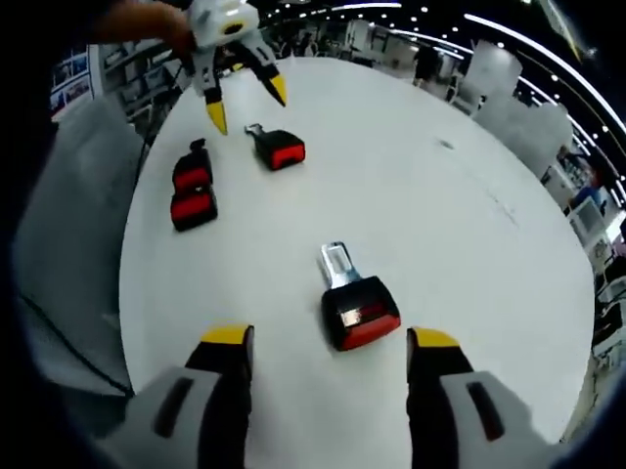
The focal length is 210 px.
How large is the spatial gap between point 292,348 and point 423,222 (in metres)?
0.195

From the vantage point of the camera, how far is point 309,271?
177 mm

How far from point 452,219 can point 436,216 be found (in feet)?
0.090

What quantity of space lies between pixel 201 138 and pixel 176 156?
0.062m

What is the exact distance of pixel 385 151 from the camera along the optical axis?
12.07 inches

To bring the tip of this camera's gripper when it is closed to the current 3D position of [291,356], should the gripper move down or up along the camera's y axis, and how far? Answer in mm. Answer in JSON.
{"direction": "down", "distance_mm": 25}

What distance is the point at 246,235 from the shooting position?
0.192m

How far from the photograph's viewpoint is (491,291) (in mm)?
177

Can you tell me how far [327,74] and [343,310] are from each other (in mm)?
934

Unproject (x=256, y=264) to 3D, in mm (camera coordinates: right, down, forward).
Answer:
(-56, 22, 176)

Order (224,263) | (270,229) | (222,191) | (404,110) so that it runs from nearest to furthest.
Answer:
(224,263) → (270,229) → (222,191) → (404,110)

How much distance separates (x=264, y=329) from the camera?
0.145 meters

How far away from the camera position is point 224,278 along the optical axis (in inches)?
6.49

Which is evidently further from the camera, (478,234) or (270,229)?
(478,234)

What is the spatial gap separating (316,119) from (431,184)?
0.245 meters

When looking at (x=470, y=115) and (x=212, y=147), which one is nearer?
(x=212, y=147)

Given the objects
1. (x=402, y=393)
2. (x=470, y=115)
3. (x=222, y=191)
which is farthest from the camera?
(x=470, y=115)

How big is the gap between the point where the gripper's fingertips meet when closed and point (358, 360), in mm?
42

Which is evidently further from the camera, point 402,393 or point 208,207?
point 208,207

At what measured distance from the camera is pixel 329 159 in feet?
0.901

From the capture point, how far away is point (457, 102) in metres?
1.882

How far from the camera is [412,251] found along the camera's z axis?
0.651ft

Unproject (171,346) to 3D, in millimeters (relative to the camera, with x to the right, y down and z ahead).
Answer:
(-124, 90, 123)

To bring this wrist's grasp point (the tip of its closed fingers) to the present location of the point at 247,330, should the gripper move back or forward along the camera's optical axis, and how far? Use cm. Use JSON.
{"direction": "back", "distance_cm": 3.1}

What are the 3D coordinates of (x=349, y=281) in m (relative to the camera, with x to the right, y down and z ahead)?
(0.024, 0.034, 0.162)

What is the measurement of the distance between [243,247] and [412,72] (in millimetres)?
5115

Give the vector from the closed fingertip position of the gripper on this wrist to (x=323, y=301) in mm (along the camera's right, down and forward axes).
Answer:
(-1, -17, 19)
